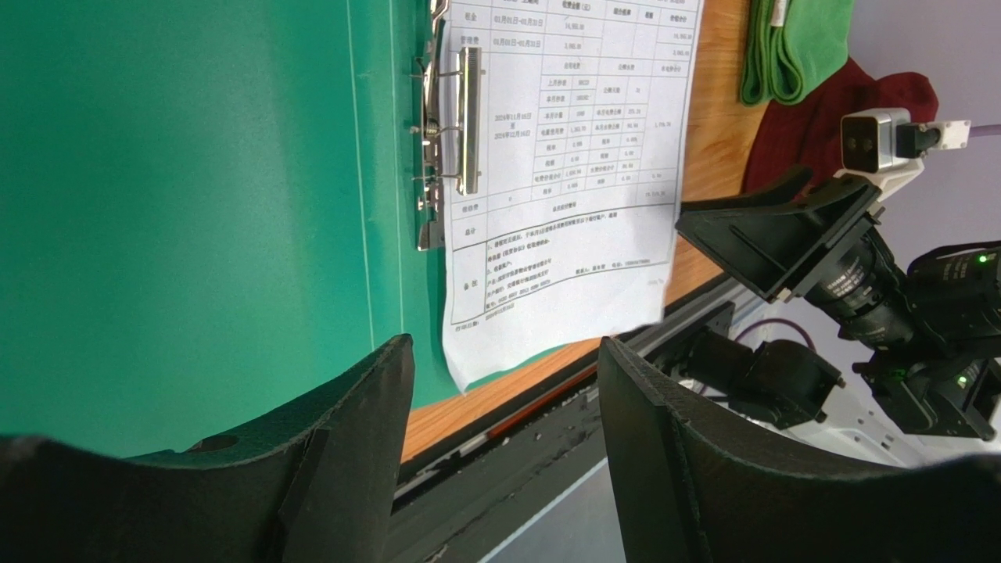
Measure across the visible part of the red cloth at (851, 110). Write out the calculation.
Actual span ≈ 20.0 cm
Opposite edges: (745, 169), (918, 74)
Apparent span = √((918 - 745)² + (169 - 74)²) = 197 px
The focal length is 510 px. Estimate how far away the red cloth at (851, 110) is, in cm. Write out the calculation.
Depth = focal length · actual span / apparent span = 510 · 20.0 / 197 = 51.8 cm
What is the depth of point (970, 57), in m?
0.58
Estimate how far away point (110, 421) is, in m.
0.21
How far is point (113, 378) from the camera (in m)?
0.20
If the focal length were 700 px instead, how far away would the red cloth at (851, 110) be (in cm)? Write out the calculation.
Depth = focal length · actual span / apparent span = 700 · 20.0 / 197 = 71.1 cm
